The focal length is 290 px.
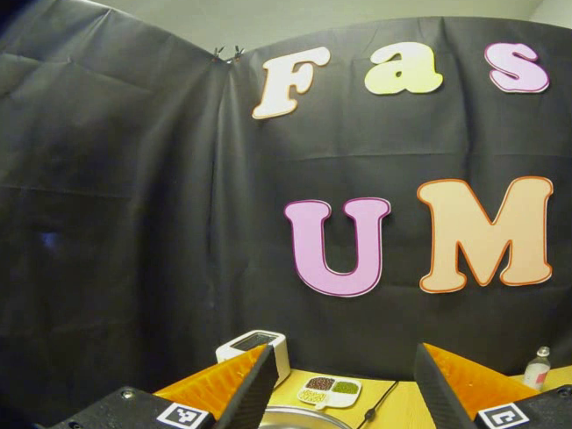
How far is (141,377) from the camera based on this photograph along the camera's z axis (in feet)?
2.091

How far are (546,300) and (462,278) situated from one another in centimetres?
25.7

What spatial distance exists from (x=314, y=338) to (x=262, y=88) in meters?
0.918

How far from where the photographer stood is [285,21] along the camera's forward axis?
3.075 ft

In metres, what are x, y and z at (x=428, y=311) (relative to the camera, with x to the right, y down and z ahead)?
(0.336, 0.272, 0.577)

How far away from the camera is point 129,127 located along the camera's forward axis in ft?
2.393

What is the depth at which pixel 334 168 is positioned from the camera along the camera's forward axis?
0.723 meters

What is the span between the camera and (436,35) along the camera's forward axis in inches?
24.20

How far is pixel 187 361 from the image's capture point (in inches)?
31.33

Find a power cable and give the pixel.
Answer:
[369,414]

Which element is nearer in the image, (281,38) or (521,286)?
(521,286)

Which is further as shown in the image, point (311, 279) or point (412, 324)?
point (311, 279)

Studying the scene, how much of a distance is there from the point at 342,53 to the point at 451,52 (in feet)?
1.135

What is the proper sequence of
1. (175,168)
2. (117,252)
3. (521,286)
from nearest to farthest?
1. (521,286)
2. (117,252)
3. (175,168)

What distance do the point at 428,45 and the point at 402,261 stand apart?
0.743 metres

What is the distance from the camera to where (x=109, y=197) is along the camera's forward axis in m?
0.675

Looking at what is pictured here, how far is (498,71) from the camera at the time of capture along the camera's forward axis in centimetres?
52.4

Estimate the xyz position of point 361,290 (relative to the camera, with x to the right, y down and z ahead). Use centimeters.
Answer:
(18.1, 21.7, 65.4)
